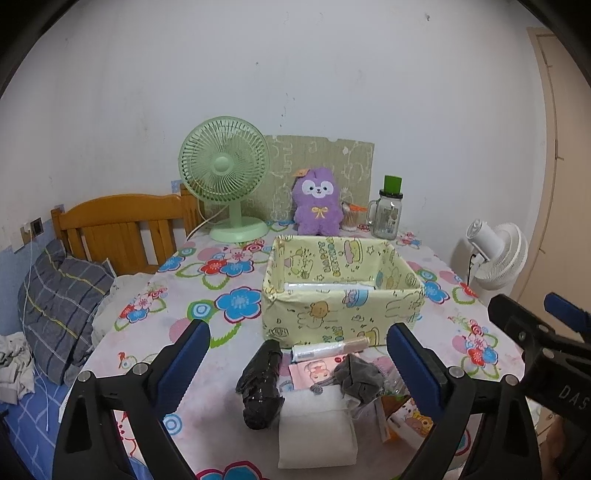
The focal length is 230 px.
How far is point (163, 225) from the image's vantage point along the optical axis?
0.715m

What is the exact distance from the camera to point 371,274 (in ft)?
1.289

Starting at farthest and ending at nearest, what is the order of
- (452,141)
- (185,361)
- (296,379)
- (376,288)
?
(452,141), (376,288), (296,379), (185,361)

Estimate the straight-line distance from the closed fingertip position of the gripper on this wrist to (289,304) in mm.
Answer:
111

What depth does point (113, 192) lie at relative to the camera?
660 millimetres

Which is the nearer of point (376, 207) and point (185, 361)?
point (185, 361)

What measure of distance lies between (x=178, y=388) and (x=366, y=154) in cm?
75.8

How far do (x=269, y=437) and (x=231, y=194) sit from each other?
488 millimetres

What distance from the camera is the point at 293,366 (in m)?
0.252

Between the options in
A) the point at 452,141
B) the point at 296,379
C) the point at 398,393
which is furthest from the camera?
the point at 452,141

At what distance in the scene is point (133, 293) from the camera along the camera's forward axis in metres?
0.498

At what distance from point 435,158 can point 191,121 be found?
85.5 centimetres

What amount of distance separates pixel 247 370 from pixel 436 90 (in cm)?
96.3

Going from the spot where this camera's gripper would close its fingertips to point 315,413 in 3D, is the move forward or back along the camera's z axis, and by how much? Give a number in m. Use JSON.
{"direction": "forward", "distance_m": 0.049}

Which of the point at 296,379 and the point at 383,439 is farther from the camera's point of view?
the point at 296,379

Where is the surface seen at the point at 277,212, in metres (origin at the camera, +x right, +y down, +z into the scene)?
(-0.069, -0.152, 0.747)

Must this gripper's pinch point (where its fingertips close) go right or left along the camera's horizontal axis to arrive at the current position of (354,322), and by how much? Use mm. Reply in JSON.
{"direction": "right", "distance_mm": 67}

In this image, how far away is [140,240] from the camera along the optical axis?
751 millimetres

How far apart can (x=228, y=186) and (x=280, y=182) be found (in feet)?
0.818

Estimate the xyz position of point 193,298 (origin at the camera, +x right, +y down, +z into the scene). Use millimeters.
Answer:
(-184, 72, 366)

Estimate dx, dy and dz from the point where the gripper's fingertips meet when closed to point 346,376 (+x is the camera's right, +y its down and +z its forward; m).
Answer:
(0.050, 0.086, 0.075)

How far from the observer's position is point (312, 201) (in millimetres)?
616

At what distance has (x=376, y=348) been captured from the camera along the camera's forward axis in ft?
0.936

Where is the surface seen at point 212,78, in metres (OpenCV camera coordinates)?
(-0.275, -0.577, 0.523)

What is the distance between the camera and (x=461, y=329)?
0.987ft

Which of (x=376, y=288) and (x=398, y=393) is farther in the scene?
(x=376, y=288)

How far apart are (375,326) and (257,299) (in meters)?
0.203
